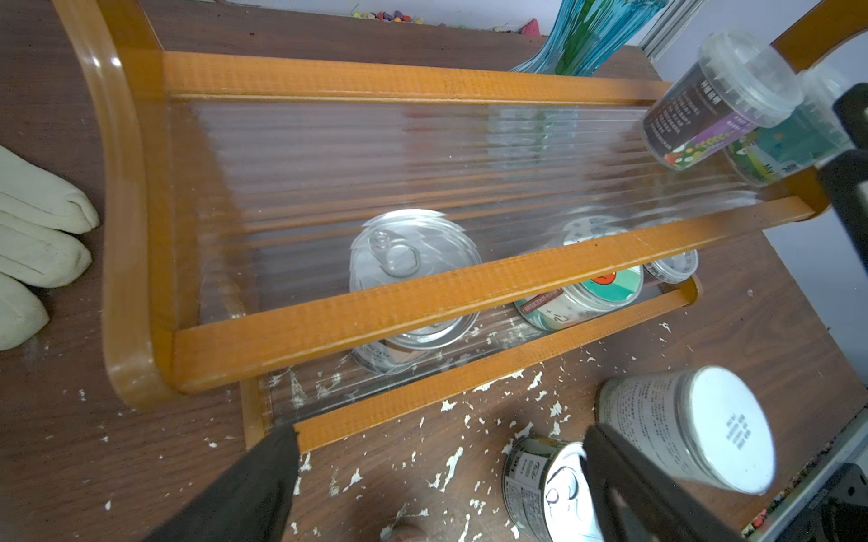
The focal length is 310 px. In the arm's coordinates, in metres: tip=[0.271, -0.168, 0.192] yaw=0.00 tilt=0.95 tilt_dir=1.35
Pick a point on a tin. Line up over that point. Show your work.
Tin: at (691, 418)
Spot straight below the gripper: (373, 429)
Error right in the image ≈ 0.224 m
Error up in the image ≈ 0.007 m
Image right, in the arm's axes = (cos(yaw), sin(yaw)) = (cos(0.00), sin(0.00)) = (1.000, 0.000)
Image up, in the arm's axes = (-sin(yaw), cos(yaw)) = (0.000, 1.000)
Move = error right × image right + error up × image up = 0.224 × (1.000, 0.000) + 0.007 × (0.000, 1.000) = (0.224, 0.007) m
Goal = tip + move = (0.271, -0.168) + (0.224, 0.007) = (0.495, -0.161) m
Distance to move = √(0.224² + 0.007²) = 0.224 m
Lined up before the move (within 0.02 m)? 0.224 ≥ 0.02, so no
